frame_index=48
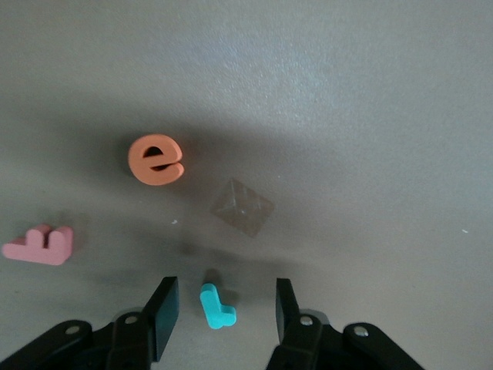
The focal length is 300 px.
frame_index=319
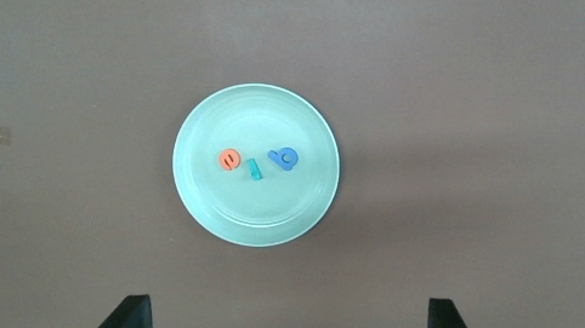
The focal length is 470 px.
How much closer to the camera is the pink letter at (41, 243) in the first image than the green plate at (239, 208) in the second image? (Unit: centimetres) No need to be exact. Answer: 43 cm
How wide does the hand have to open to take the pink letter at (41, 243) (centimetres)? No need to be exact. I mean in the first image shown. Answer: 2 cm
